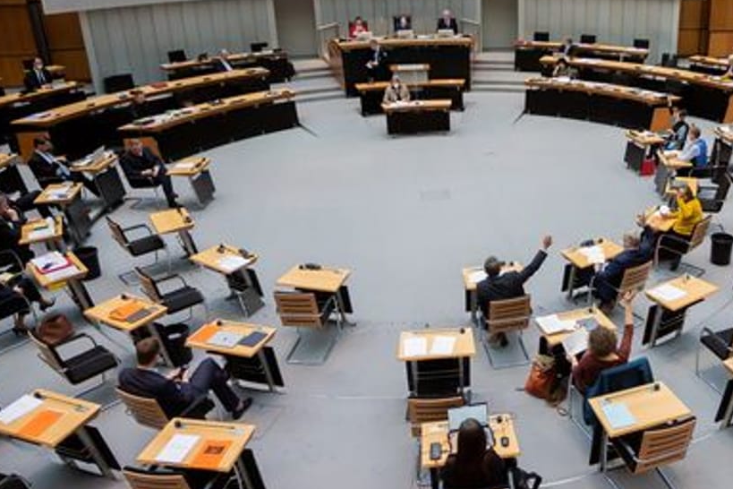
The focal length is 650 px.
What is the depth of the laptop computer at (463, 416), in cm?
536.7
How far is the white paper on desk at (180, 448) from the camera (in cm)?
512.9
